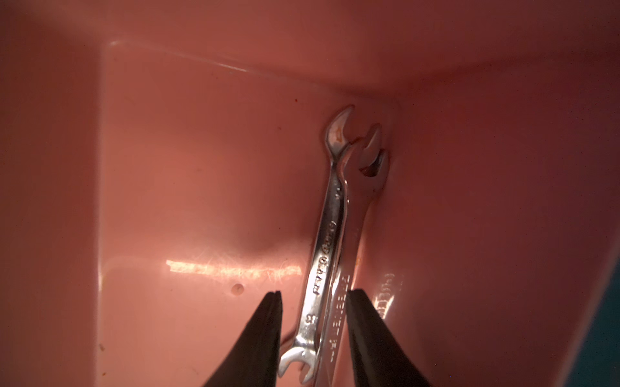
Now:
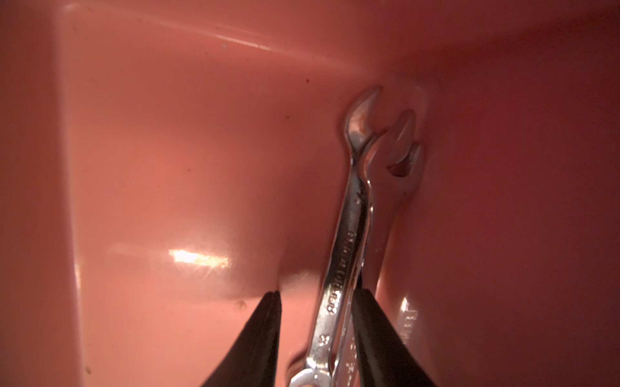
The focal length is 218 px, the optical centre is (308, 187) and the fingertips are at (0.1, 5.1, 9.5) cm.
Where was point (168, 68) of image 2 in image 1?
[185, 89]
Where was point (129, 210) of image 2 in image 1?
[148, 204]
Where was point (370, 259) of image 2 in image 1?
[348, 246]
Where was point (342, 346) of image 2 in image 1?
[325, 325]
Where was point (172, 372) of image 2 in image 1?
[176, 349]
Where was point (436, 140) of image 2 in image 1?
[398, 147]
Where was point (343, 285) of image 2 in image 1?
[326, 269]
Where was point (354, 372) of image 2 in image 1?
[336, 348]
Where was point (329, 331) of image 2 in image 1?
[315, 311]
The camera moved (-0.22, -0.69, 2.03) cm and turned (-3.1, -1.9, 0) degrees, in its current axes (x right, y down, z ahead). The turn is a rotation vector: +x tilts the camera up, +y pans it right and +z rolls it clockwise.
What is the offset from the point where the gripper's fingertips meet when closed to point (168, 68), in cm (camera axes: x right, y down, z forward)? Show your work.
In image 1: (185, 89)
Lens distortion: small, but non-square pixels can throw off triangulation
Estimated depth: about 7.6 cm
Right of the camera: about -4.9 cm
Down from the camera: about -3.9 cm
From the fingertips = (right, down, depth) - fingertips = (-4.9, -3.9, 7.6) - (0.1, 5.1, 9.5) = (-5.0, -9.0, -1.9) cm
If I closed now, would that point be between the fingertips? no
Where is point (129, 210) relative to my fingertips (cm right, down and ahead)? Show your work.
In image 1: (148, 204)
Lens distortion: small
Without the rotation = (148, 204) rotated by (3.1, 1.9, 0) degrees = (159, 192)
Parallax in x = 159 - 129 = 30 px
Pixels from centre = 159 - 308 = -149 px
Depth = (focal length * move right - pixels from centre * move ahead) / parallax = (218 * (-0.22) - (-149) * 2.03) / 30 = (-47.96 - (-302.47)) / 30 = 254.51 / 30 = 8.5 cm
Right of the camera = (x - centre x) * depth / focal length = (129 - 308) * 8.5 / 218 = -7.0 cm
Down from the camera = (y - centre y) * depth / focal length = (210 - 187) * 8.5 / 218 = 0.9 cm
From the fingertips = (right, down, depth) - fingertips = (-7.0, 0.9, 8.5) - (0.1, 5.1, 9.5) = (-7.1, -4.2, -1.0) cm
If I closed now, would that point be between the fingertips? no
